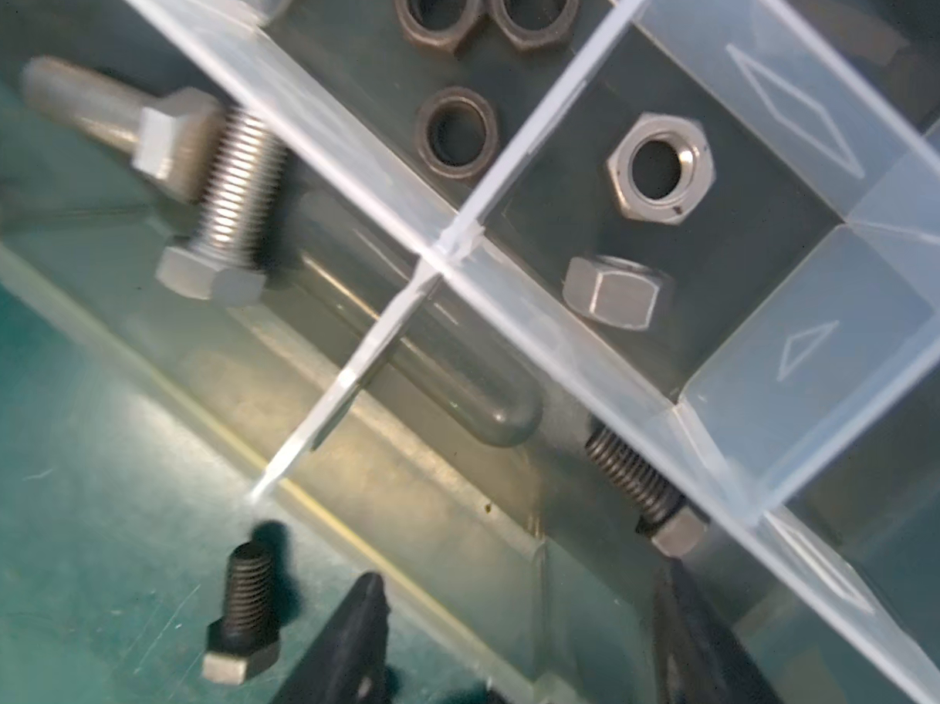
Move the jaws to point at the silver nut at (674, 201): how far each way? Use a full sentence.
Centering the claw on the silver nut at (674, 201) means moving it 43 mm right and 56 mm up.
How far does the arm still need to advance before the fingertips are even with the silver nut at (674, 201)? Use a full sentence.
To be level with the silver nut at (674, 201), the gripper must still advance 62 mm.
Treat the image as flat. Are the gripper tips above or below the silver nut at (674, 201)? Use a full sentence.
The gripper tips appear below the silver nut at (674, 201) in the image.
